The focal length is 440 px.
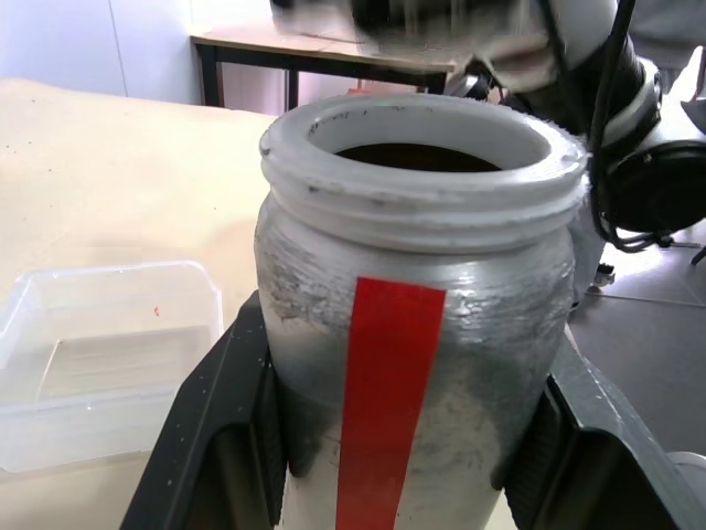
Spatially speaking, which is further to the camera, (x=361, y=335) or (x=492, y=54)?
(x=492, y=54)

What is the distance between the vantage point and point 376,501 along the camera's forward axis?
6.5 cm

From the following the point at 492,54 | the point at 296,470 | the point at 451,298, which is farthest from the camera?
the point at 492,54

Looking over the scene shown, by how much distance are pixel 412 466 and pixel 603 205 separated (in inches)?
11.29

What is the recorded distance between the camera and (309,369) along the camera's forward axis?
5.9 centimetres

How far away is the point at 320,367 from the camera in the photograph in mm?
58

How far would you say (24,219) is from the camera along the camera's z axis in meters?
0.38

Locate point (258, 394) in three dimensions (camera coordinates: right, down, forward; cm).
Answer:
(-1.3, 1.8, 6.1)

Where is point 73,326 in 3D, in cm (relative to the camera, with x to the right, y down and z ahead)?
(-17.4, 3.7, 26.8)

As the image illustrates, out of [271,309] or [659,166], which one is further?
[659,166]

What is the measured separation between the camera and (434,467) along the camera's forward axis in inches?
2.42

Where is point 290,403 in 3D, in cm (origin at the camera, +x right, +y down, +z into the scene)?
(-0.9, 2.0, 6.5)

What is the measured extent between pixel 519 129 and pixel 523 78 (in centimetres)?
20.3

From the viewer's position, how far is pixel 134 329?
0.27m

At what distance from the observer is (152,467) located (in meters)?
0.06

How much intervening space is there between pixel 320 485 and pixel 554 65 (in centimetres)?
23.6

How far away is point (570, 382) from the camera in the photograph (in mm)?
64

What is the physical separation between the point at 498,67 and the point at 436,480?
0.755 feet

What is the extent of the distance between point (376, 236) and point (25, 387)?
26.2 centimetres

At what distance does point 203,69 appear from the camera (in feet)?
3.65

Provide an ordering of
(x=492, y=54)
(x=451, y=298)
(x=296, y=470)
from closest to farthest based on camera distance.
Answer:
1. (x=451, y=298)
2. (x=296, y=470)
3. (x=492, y=54)

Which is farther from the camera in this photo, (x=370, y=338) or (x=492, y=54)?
(x=492, y=54)

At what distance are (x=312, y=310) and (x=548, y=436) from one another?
0.04 m
